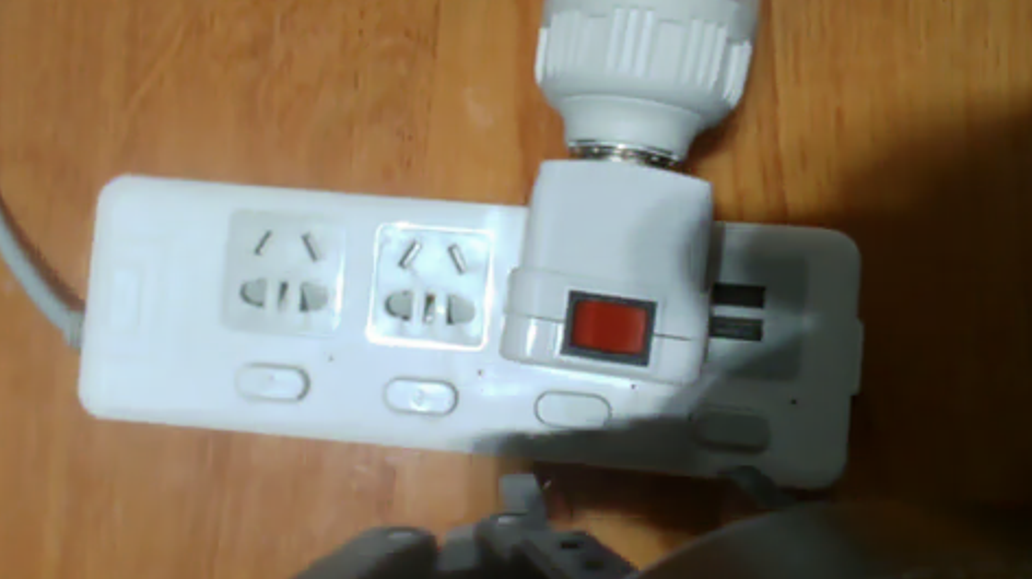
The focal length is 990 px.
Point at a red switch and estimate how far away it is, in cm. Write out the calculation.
Position in the image: (613, 322)
Edges: (572, 320), (647, 334)
Apparent span = √((647 - 572)² + (334 - 320)²) = 76 px
Physical span ≈ 1.6 cm
Depth = focal length · physical span / apparent span = 990 · 1.6 / 76 = 20.8 cm
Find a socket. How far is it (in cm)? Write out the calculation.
Position in the image: (283, 272)
Edges: (225, 268), (343, 278)
Apparent span = √((343 - 225)² + (278 - 268)²) = 118 px
Physical span ≈ 3.4 cm
Depth = focal length · physical span / apparent span = 990 · 3.4 / 118 = 28.5 cm
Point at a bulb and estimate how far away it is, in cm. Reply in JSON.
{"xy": [652, 3], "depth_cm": 20.9}
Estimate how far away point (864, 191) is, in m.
0.296
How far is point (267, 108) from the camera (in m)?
0.315
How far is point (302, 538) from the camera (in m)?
0.306
